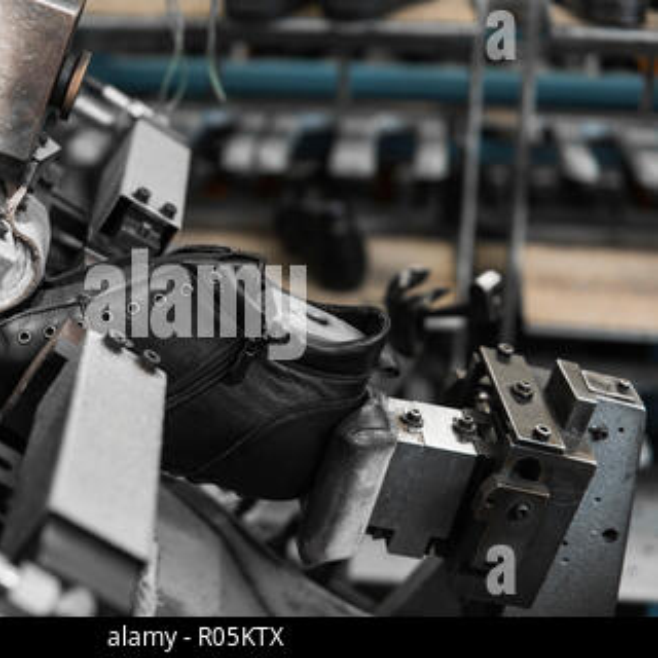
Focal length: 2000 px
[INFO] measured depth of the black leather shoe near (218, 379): 113.4 cm
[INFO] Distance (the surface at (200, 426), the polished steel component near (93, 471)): 21.5 cm
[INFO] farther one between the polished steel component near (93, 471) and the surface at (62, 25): the surface at (62, 25)
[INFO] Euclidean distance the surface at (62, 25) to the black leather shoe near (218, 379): 22.8 cm
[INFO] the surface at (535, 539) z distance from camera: 117.1 cm
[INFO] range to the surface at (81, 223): 134.6 cm
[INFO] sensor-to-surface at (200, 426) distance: 115.2 cm
